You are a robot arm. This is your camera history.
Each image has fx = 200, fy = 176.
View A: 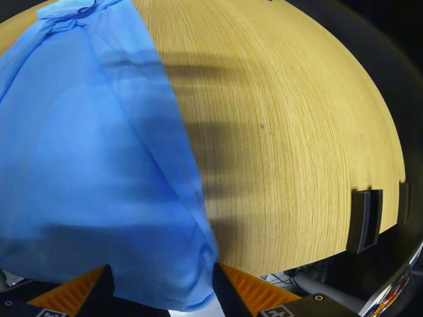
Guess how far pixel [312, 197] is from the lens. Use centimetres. I'd say 16 cm.
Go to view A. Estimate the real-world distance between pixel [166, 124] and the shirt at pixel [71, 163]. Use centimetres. About 8 cm, straight-line.
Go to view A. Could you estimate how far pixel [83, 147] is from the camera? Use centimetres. Around 12 cm.
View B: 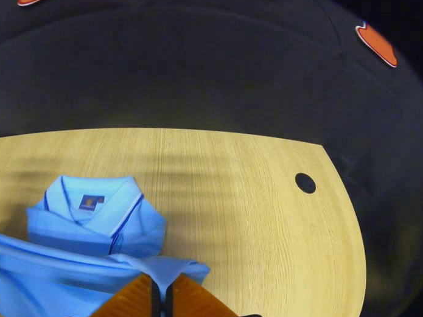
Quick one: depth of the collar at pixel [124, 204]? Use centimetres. 26 cm, roughly.
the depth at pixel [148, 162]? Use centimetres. It's roughly 35 cm from the lens.
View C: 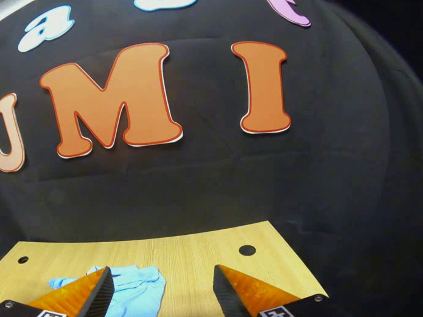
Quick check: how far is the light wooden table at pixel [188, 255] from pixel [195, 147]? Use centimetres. Straight line: 36 cm.
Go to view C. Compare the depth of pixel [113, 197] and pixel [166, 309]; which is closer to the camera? Should be pixel [166, 309].
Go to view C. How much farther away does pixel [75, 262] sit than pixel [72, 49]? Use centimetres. 11 cm more distance.
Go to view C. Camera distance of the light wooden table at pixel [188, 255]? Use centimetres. About 53 cm.
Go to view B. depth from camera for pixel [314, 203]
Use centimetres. Pixel [314, 203] sits about 36 cm away.
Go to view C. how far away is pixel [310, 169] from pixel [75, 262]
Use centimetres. About 85 cm.
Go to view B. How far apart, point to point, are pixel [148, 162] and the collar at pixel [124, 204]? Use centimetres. Just about 12 cm.
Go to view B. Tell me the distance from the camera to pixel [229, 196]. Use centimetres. Roughly 33 cm.
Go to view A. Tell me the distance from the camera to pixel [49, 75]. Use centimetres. About 13 cm from the camera.
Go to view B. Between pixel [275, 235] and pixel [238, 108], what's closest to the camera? pixel [275, 235]
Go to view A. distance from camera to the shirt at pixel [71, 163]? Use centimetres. 12 cm from the camera.
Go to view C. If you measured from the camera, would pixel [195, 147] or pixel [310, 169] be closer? Pixel [195, 147] sits closer.
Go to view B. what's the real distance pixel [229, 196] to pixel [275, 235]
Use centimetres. Straight line: 11 cm.
